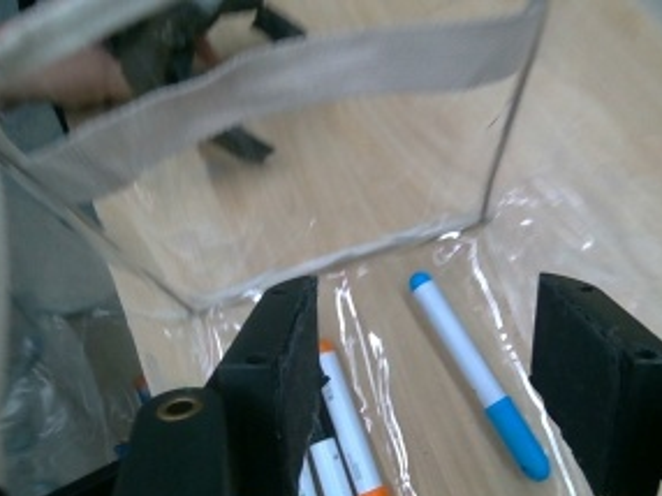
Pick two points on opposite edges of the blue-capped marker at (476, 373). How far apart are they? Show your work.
True span: about 13.6 cm
Edges: (413, 274), (544, 479)
Apparent span = sqrt((544 - 413)^2 + (479 - 274)^2) = 243 px
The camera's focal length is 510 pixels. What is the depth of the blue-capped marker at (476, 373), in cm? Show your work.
Distance from the camera = focal length * true span / apparent span = 510 * 13.6 / 243 = 28.5 cm
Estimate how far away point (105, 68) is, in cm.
34.7
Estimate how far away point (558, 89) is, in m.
0.368
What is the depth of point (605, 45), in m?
0.379
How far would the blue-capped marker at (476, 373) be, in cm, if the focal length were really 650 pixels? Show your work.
Distance from the camera = focal length * true span / apparent span = 650 * 13.6 / 243 = 36.4 cm
